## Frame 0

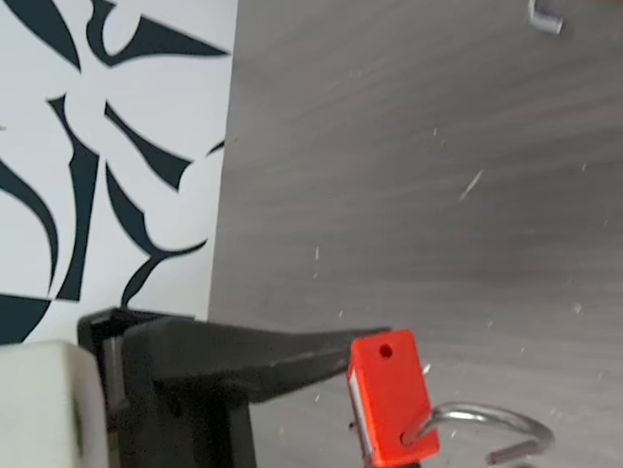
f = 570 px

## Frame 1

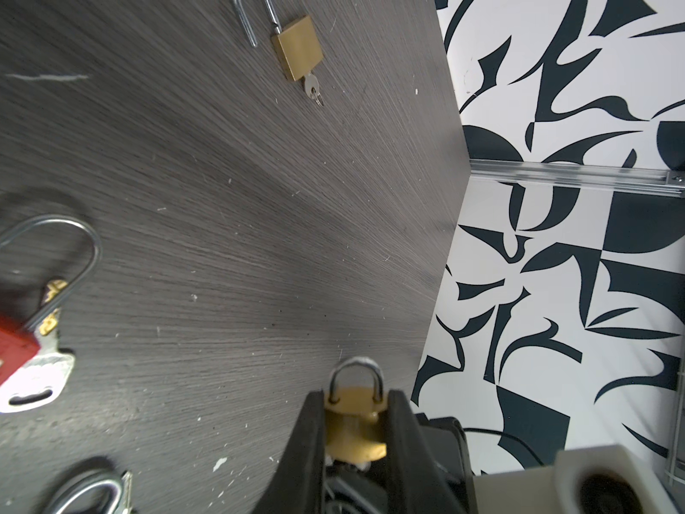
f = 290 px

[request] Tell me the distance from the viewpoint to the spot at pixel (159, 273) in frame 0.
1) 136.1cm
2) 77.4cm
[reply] 2)
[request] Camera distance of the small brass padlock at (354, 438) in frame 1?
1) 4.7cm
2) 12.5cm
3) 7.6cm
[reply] 3)
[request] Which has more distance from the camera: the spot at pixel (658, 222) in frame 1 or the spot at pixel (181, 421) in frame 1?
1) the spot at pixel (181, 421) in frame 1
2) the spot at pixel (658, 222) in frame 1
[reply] 2)
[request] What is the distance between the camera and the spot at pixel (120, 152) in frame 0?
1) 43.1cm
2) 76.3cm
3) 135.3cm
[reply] 2)
